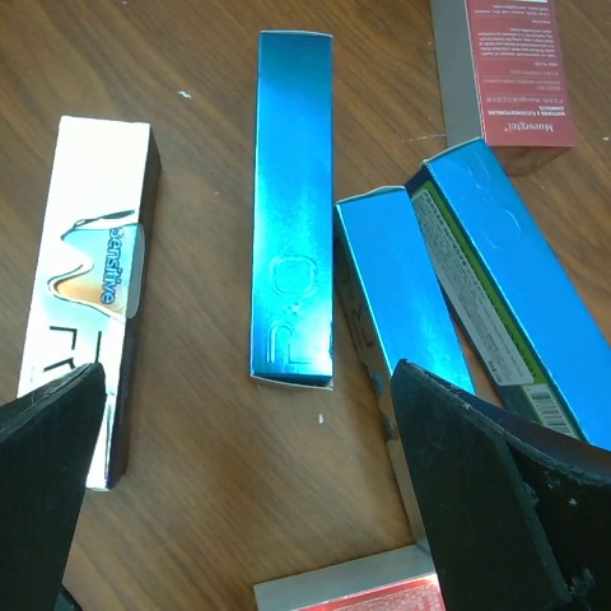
Prompt: Let's figure out how wide the blue carton at (x=290, y=292) is. Use centimeters.
Response: 3.9

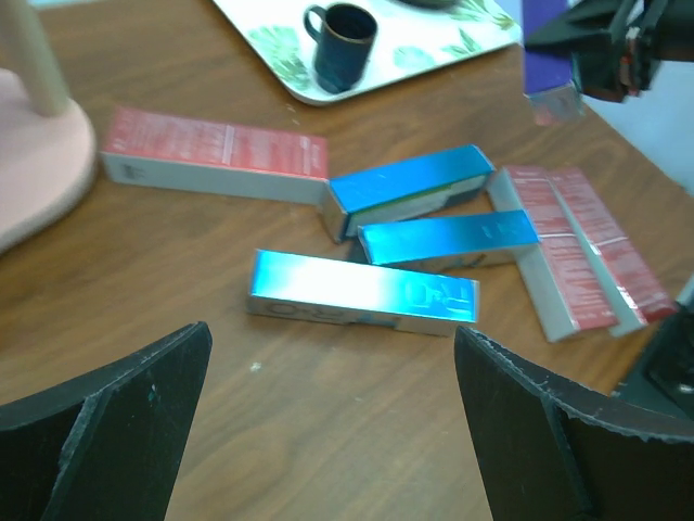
Prompt: Let's figure out how wide the metallic blue toothpaste at (x=293, y=287) is. Use centimeters.
Response: 4.8

